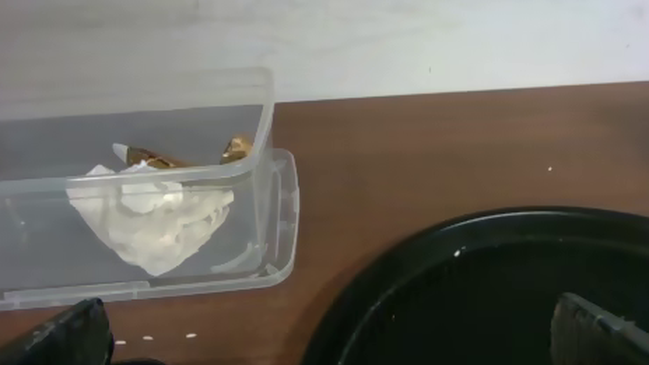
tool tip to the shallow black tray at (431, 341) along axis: 5.2 inches
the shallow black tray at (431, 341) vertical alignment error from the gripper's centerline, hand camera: down: 6.0 inches
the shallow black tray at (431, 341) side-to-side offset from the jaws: right: 2.4 inches
